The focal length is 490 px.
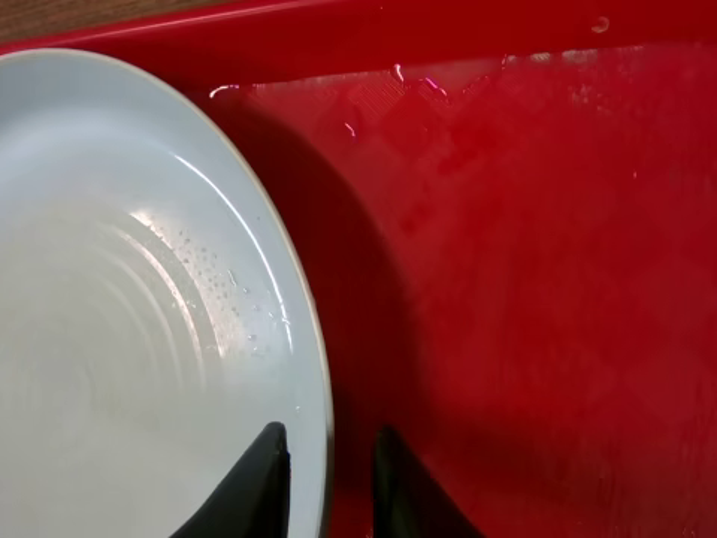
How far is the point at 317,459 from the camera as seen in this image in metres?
0.105

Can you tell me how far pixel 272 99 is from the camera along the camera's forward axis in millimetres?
124

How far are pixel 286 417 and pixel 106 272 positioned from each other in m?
0.064

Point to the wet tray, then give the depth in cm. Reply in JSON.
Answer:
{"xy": [604, 269], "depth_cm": 10.1}

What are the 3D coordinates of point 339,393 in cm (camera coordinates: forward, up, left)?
(11.5, -2.9, 0.5)

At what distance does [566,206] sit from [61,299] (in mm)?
133

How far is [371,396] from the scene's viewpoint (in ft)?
0.369

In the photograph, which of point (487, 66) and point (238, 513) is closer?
point (238, 513)

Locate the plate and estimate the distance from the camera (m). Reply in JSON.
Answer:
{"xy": [82, 301], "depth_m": 0.131}

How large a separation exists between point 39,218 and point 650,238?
15.6 cm

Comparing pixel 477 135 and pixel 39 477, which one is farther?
pixel 39 477

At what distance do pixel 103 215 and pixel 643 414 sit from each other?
13.6 centimetres

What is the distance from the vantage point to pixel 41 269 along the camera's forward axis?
5.34 inches

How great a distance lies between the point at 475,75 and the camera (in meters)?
0.109

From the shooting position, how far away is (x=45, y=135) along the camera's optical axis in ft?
0.437

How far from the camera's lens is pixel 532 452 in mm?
102

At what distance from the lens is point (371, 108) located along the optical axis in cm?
11.6

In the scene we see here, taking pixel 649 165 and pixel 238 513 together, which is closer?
pixel 238 513

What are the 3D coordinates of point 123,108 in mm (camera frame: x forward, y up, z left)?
(122, 42, 62)
